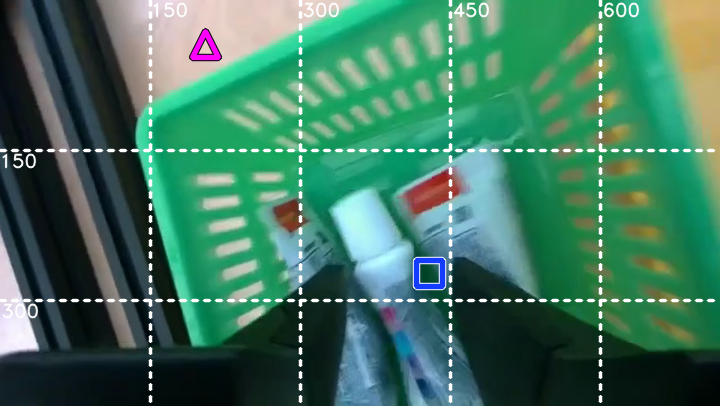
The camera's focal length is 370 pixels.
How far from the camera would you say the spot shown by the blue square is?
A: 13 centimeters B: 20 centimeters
A
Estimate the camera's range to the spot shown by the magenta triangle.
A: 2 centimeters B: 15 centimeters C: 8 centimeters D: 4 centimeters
B
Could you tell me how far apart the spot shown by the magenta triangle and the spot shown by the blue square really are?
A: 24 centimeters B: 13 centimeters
B
